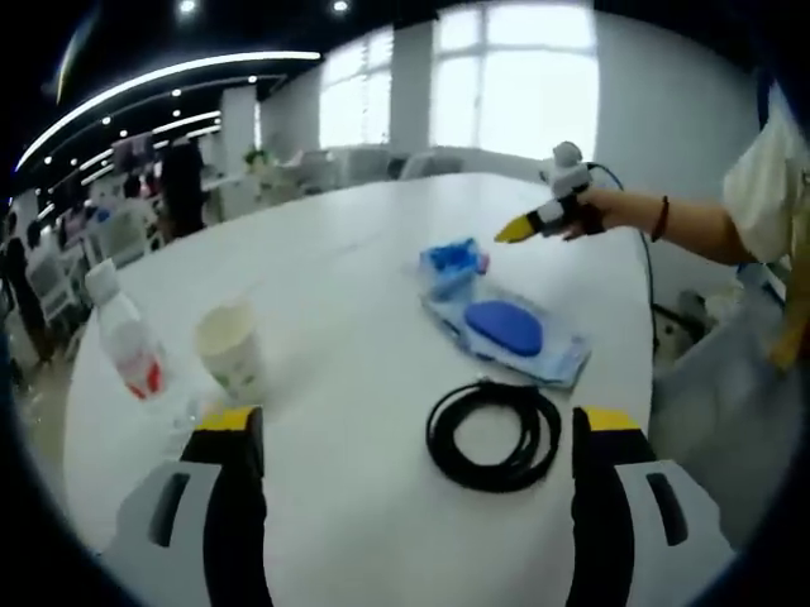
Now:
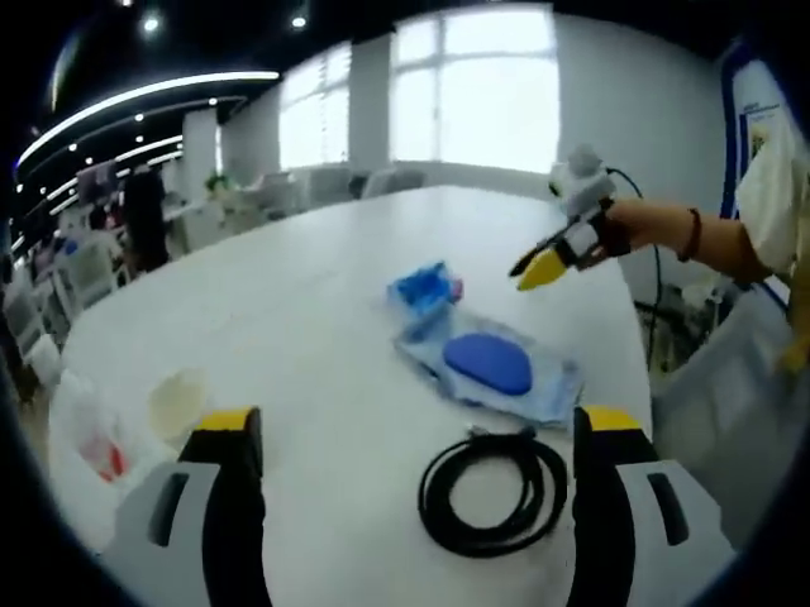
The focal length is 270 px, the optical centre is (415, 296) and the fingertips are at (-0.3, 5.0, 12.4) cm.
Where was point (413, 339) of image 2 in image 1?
[440, 298]
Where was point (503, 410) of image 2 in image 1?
[512, 366]
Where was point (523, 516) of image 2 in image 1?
[521, 457]
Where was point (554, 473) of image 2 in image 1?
[551, 424]
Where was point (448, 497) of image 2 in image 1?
[453, 436]
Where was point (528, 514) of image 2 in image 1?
[526, 455]
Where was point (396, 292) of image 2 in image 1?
[428, 259]
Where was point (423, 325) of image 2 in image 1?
[449, 288]
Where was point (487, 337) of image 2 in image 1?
[505, 305]
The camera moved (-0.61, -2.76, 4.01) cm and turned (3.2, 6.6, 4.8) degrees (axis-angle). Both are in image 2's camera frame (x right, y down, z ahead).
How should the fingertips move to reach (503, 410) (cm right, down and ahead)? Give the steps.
Same point in image 1: (512, 366)
Lens distortion: too large to triangulate
Depth: about 22.7 cm
Right of the camera: about 8.2 cm
Down from the camera: about 10.6 cm
Offset = (right, down, depth) - fingertips = (8.2, 10.6, 22.7) - (-0.3, 5.0, 12.4) = (8.5, 5.6, 10.3) cm
Is that point where the fingertips would close? no
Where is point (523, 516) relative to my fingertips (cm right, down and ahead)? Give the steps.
Same point in image 1: (521, 457)
Lens distortion: too large to triangulate
Depth: about 13.3 cm
Right of the camera: about 7.7 cm
Down from the camera: about 15.8 cm
Offset = (right, down, depth) - fingertips = (7.7, 15.8, 13.3) - (-0.3, 5.0, 12.4) = (8.0, 10.8, 0.9) cm
Is that point where the fingertips would close? no
